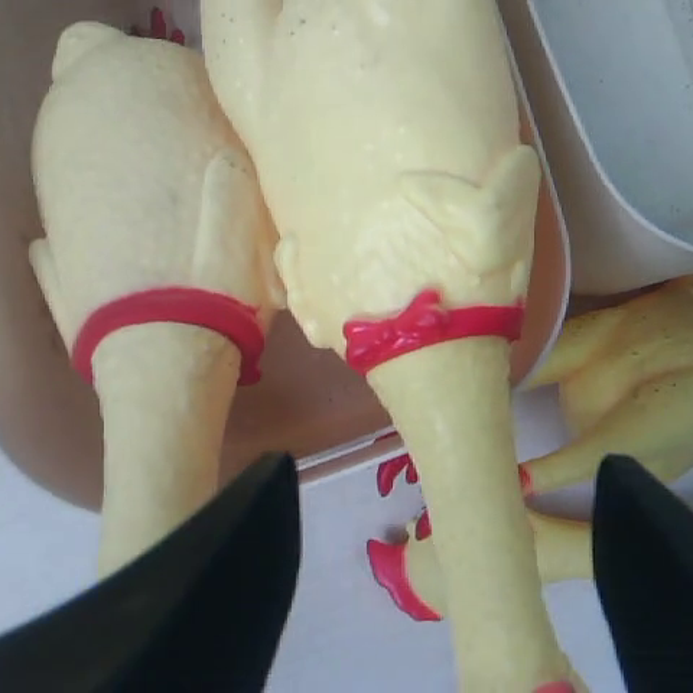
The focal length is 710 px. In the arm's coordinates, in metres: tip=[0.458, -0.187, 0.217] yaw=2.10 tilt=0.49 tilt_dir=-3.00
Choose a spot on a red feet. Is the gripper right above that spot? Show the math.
Red feet: pixel (384, 556)
Spot straight below the gripper: (386, 448)
Error right in the image ≈ 0.014 m
Error up in the image ≈ -0.061 m
Image right, in the arm's axes = (cos(yaw), sin(yaw)) = (cos(2.10), sin(2.10)) = (-0.505, 0.863)
Image up, in the arm's axes = (-sin(yaw), cos(yaw)) = (-0.863, -0.505)
Move = error right × image right + error up × image up = 0.014 × (-0.505, 0.863) + (-0.061) × (-0.863, -0.505) = (0.046, 0.043) m
Goal = tip + move = (0.458, -0.187) + (0.046, 0.043) = (0.504, -0.144) m
Distance to move = √(0.046² + 0.043²) = 0.063 m
Lined up (within 0.02 m)? 0.063 ≥ 0.02, so no
